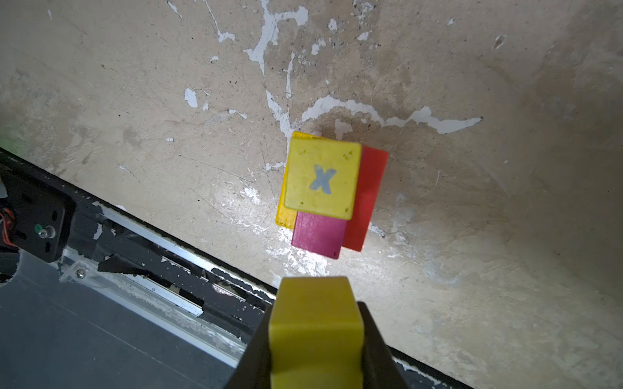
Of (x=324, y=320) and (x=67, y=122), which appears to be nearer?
(x=324, y=320)

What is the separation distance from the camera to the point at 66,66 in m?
0.22

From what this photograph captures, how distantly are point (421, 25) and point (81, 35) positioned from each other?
0.31 metres

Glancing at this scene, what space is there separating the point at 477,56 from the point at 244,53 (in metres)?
0.19

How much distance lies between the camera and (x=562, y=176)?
0.554 ft

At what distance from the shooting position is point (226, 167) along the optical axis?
20.6cm

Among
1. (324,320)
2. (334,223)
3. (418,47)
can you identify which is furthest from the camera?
(418,47)

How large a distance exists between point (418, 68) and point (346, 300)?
0.17 metres

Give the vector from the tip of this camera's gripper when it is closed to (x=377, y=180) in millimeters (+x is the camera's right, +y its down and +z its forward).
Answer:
(40, -58, 34)

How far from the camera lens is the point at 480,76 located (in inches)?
6.63

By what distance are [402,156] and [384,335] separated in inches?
6.08

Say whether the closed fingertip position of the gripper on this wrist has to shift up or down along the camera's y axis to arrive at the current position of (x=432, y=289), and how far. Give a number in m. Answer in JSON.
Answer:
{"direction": "down", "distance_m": 0.029}

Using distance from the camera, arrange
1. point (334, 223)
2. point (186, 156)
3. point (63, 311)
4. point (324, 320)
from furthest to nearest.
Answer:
point (63, 311) > point (186, 156) > point (334, 223) > point (324, 320)

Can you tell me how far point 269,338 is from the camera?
71 millimetres

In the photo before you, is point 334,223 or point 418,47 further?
point 418,47

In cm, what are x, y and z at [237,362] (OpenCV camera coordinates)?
(-7.6, 16.2, 22.5)

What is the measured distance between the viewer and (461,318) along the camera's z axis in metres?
0.19

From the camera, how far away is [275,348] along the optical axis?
0.228ft

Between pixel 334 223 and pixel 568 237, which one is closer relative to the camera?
pixel 334 223

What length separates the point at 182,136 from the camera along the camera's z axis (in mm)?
208

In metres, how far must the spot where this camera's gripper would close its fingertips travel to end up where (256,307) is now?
0.15

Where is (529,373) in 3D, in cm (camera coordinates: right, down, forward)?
(19.0, 14.6, 19.0)

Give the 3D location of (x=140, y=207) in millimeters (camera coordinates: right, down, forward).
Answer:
(-174, 13, 225)

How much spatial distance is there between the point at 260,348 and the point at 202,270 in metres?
0.19

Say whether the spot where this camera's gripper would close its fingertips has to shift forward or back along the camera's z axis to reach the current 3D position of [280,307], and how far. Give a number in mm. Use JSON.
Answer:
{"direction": "back", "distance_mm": 17}

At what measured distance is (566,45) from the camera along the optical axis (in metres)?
0.16

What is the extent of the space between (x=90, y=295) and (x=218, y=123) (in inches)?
9.10
